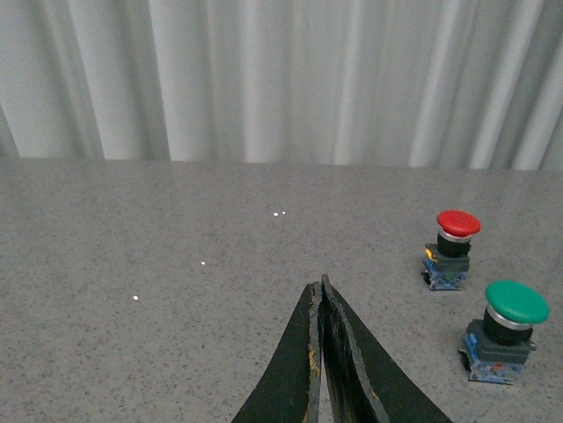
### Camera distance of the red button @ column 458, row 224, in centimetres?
32.3 centimetres

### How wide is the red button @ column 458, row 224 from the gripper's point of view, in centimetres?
3.6 centimetres

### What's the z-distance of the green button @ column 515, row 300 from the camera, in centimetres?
23.8 centimetres

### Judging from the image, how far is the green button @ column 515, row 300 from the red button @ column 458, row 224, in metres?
0.099 metres

